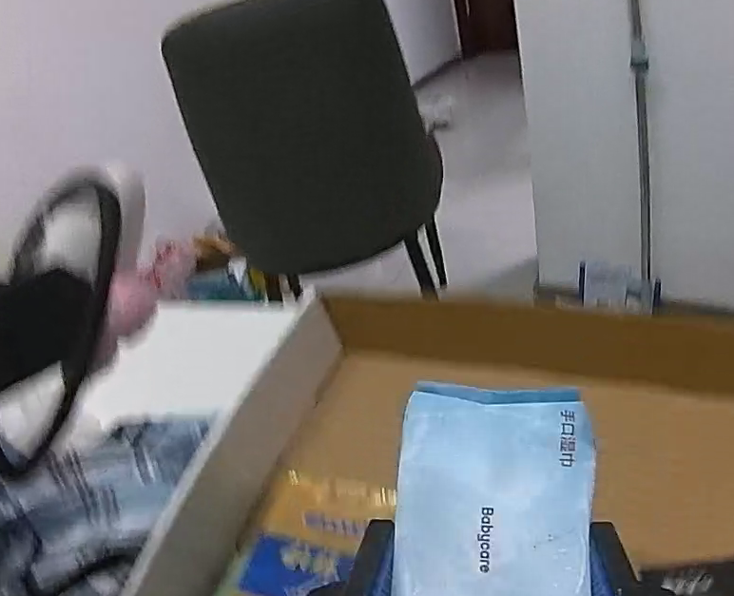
[request] quick q: the cardboard box located at (582, 342) under 30 centimeters from the cam? Reply YES or NO.
[reply] YES.
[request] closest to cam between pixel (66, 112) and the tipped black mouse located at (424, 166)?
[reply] I can't find the tipped black mouse in this picture.
